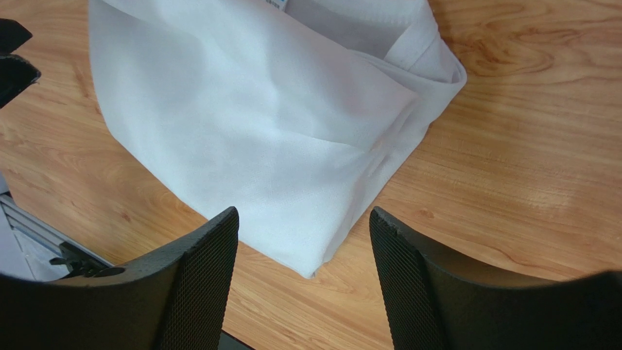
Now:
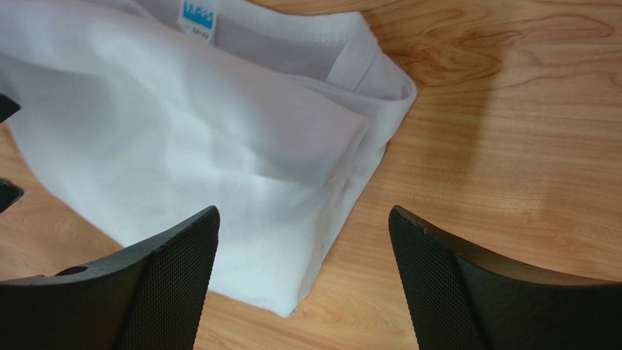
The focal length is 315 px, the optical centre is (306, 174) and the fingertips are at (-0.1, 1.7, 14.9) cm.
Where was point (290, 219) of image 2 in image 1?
[331, 180]
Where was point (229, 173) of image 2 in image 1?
[282, 132]
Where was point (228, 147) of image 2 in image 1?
[288, 108]
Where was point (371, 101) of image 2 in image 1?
[423, 81]
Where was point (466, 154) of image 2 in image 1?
[504, 144]
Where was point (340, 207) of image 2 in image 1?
[376, 179]
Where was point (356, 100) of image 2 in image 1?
[410, 78]
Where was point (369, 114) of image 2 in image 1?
[420, 92]
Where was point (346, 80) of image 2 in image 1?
[402, 59]
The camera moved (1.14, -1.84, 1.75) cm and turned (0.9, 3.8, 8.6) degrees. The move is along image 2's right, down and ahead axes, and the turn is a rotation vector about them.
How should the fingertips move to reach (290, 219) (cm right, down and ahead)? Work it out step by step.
Same point in image 1: (331, 180)
Lens distortion: small
With the camera's turn undone = (331, 180) rotated by (-0.9, -3.8, -8.6) degrees = (311, 183)
Disparity in y = 183 − 219 = -36 px
Pixels from centre = 183 − 174 = 9 px
Depth = (focal length × move down − pixels from centre × move ahead) / disparity = (315 × (-1.84) − 9 × 1.75) / (-36) = (-579.6 − 15.75) / (-36) = -595.35 / (-36) = 16.5 cm
Right of the camera = (x − centre x) × depth / focal length = (290 − 306) × 16.5 / 315 = -0.8 cm
Down from the camera = (y − centre y) × depth / focal length = (219 − 174) × 16.5 / 315 = 2.4 cm
Offset = (right, down, depth) − fingertips = (-0.8, 2.4, 16.5) − (-0.1, 1.7, 14.9) = (-0.7, 0.7, 1.6) cm
Is that point where the fingertips would close? maybe
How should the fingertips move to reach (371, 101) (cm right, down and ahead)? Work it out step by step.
Same point in image 1: (423, 81)
Lens distortion: small
With the camera's turn undone = (423, 81) rotated by (-0.9, -3.8, -8.6) degrees = (385, 74)
Disparity in y = 74 − 101 = -27 px
Pixels from centre = 74 − 174 = -100 px
Depth = (focal length × move down − pixels from centre × move ahead) / disparity = (315 × (-1.84) − (-100) × 1.75) / (-27) = (-579.6 − (-175)) / (-27) = -404.6 / (-27) = 15.0 cm
Right of the camera = (x − centre x) × depth / focal length = (371 − 306) × 15.0 / 315 = 3.1 cm
Down from the camera = (y − centre y) × depth / focal length = (101 − 174) × 15.0 / 315 = -3.5 cm
Offset = (right, down, depth) − fingertips = (3.1, -3.5, 15.0) − (-0.1, 1.7, 14.9) = (3.2, -5.2, 0.1) cm
Is that point where the fingertips would close? no
